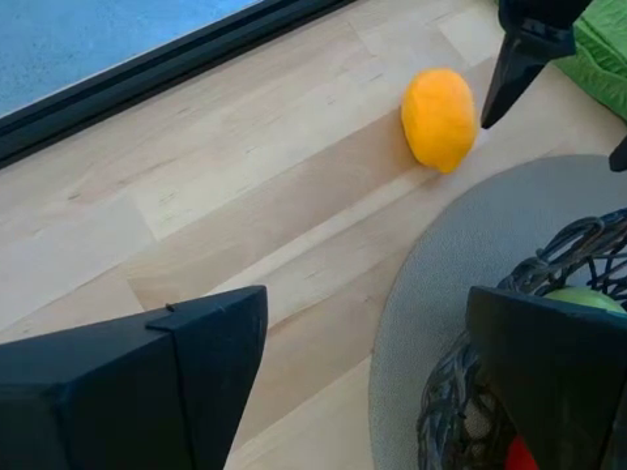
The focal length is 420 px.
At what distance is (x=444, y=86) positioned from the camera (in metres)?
0.298

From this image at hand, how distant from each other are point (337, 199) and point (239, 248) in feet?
0.259

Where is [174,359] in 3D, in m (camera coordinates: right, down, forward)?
(-0.020, 0.018, 0.062)

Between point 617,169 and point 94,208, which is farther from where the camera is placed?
point 94,208

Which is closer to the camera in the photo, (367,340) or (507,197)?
(367,340)

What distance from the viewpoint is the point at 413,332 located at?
0.945 ft

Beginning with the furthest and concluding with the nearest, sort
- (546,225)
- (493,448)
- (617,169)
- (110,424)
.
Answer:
(546,225) > (493,448) > (617,169) > (110,424)

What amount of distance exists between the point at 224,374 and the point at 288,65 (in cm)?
30.2

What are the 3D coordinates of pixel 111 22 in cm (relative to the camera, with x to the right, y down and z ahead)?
(-56.5, -59.5, 120.3)

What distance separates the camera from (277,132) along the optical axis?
1.049 ft

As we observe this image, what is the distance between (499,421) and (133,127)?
328mm

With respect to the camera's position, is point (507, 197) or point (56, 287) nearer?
point (56, 287)

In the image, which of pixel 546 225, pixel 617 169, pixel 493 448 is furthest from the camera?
pixel 546 225

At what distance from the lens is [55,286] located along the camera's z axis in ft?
0.908

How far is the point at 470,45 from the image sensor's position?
361 millimetres

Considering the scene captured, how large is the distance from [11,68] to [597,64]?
133.1 cm

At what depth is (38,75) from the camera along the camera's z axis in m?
1.134

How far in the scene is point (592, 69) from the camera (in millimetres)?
340

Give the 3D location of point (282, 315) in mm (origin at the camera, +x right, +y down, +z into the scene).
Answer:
(-20, 54, 286)

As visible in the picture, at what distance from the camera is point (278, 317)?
0.935ft

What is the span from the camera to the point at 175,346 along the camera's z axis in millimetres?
62

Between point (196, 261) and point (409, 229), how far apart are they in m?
0.153

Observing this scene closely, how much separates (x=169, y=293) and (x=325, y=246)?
110mm
